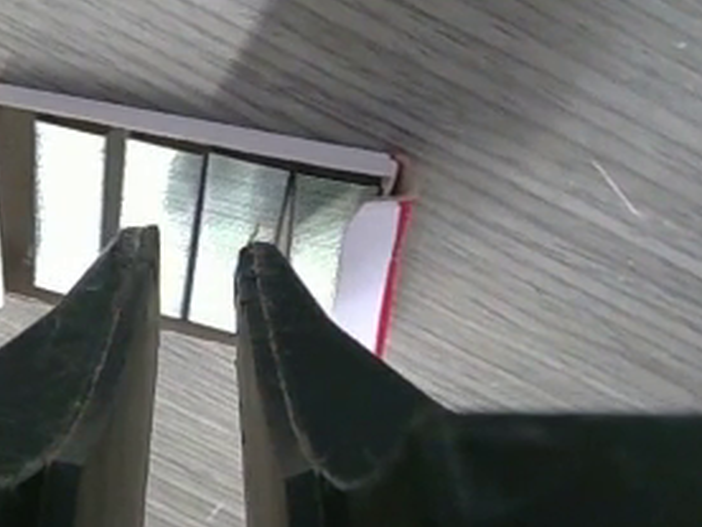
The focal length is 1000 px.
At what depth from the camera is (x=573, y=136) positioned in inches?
5.84

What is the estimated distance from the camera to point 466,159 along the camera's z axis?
153 millimetres

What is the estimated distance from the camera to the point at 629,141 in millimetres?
148

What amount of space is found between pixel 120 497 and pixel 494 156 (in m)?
0.08

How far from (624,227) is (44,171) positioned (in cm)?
9.1

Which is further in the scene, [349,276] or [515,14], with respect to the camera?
[349,276]

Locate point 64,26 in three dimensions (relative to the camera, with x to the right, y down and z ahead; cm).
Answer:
(-4.4, -3.6, 14.7)

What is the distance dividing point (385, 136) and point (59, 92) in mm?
53

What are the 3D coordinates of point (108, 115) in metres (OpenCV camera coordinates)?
(-0.038, -0.023, 0.153)

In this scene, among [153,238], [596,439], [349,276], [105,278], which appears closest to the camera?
[596,439]

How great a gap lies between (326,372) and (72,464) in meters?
0.03

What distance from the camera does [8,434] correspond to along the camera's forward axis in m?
0.07

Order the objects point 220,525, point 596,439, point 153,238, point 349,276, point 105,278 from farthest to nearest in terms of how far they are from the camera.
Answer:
point 220,525 → point 349,276 → point 153,238 → point 105,278 → point 596,439

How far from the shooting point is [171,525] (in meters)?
0.23

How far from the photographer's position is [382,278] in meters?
0.16

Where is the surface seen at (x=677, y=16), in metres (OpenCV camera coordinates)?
(0.043, -0.033, 0.135)

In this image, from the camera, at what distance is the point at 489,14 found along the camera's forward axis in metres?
0.14

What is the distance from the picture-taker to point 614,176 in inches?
5.98

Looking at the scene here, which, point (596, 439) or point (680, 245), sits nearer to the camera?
point (596, 439)

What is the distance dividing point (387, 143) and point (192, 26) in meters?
0.04

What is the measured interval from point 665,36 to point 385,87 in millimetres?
38

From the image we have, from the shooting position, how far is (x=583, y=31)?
138 millimetres
